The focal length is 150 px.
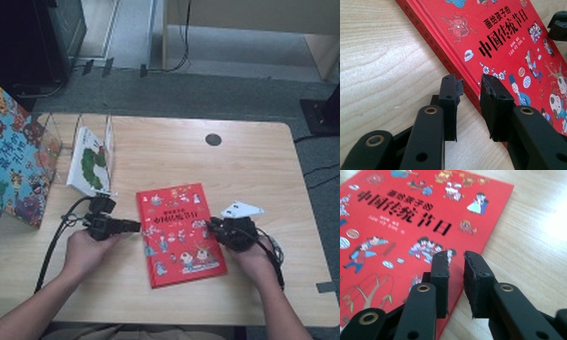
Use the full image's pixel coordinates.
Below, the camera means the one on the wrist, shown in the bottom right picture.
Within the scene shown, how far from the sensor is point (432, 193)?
0.176m

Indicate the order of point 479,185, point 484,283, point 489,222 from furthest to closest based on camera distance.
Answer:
point 479,185 → point 489,222 → point 484,283

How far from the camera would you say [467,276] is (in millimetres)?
89

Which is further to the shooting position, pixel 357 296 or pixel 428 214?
pixel 428 214

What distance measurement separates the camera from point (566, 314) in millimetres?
57

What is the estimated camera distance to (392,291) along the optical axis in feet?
0.317

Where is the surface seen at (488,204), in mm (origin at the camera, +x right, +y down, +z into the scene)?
(36, -54, 168)

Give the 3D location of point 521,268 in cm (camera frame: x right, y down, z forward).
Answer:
(5.6, 1.2, 13.2)

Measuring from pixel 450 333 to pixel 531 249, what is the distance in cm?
10.0

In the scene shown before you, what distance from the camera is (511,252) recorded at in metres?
0.141

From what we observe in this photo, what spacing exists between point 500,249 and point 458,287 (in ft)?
0.203

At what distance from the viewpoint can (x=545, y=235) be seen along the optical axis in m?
0.152

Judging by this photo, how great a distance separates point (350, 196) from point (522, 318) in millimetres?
208

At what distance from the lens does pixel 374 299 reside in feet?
0.306

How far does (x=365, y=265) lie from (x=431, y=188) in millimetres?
118

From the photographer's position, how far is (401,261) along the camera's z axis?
0.115m

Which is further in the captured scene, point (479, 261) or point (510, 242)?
point (510, 242)
